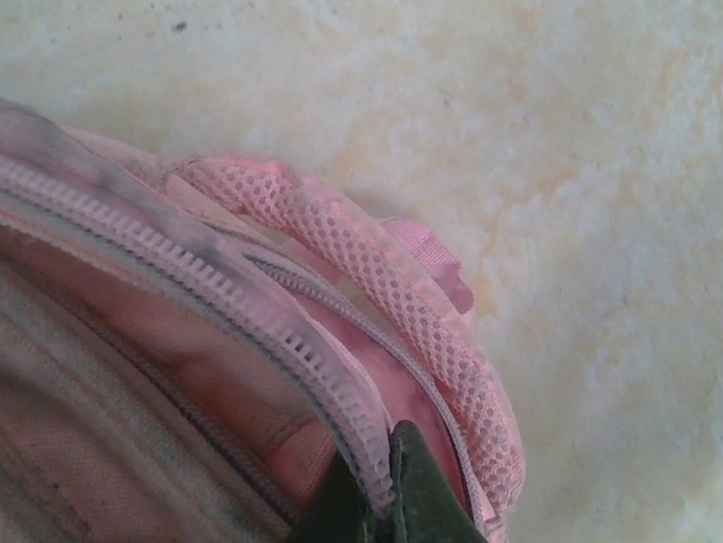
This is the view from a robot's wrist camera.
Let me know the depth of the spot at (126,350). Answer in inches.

Its depth is about 5.2 in.

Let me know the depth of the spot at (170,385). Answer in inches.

Its depth is about 5.2 in.

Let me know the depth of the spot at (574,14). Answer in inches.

Its depth is about 11.1 in.

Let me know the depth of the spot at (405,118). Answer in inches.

Its depth is about 8.9 in.

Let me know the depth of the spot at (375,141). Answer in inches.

Its depth is about 8.6 in.

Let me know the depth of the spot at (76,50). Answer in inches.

Its depth is about 7.3 in.

